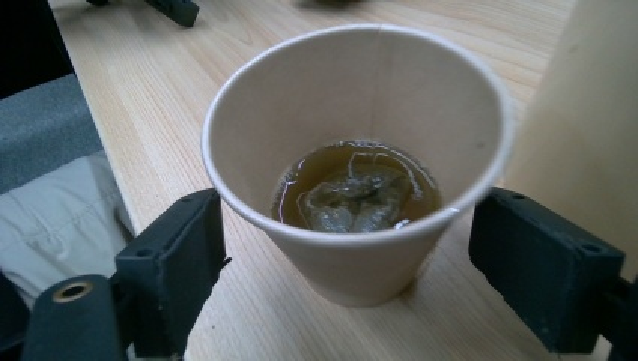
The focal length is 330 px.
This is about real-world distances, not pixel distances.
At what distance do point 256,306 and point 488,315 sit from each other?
91 millimetres

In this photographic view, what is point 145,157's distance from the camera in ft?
0.64

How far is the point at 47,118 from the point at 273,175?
1591 millimetres

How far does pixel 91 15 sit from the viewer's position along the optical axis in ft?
1.03

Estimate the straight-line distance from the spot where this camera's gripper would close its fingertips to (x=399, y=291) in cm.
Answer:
4.3

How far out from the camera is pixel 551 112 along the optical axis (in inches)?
4.56

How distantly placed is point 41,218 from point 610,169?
0.38 meters

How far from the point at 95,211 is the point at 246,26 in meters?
0.21

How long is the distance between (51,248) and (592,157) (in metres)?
0.35

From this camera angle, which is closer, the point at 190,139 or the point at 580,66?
the point at 580,66

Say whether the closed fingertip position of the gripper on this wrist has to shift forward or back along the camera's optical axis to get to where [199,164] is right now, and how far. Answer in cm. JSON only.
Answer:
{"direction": "forward", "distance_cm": 7.3}

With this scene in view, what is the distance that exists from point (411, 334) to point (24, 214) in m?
0.34

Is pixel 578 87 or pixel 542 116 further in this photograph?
pixel 542 116

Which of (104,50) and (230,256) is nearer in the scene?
(230,256)

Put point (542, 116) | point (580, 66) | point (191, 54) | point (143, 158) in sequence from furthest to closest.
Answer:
point (191, 54) → point (143, 158) → point (542, 116) → point (580, 66)

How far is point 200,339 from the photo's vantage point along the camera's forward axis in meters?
0.13

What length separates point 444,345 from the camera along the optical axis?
119 mm

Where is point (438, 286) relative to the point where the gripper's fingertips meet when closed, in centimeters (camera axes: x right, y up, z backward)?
(4.0, -3.4, -1.9)

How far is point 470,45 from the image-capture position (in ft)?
0.71

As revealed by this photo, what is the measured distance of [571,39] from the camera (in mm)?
107

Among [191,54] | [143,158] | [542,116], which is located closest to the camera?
[542,116]

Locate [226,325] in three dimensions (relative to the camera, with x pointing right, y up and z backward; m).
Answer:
(-0.037, -0.059, -0.132)

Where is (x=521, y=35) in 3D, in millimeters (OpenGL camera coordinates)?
(137, 98, -217)

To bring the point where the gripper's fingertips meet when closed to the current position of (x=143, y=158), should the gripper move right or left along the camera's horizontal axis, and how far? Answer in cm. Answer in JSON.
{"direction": "left", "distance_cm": 11.3}

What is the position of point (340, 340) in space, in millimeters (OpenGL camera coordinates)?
(9, -61, -124)

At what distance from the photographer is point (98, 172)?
300mm

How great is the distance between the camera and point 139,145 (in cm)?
20.2
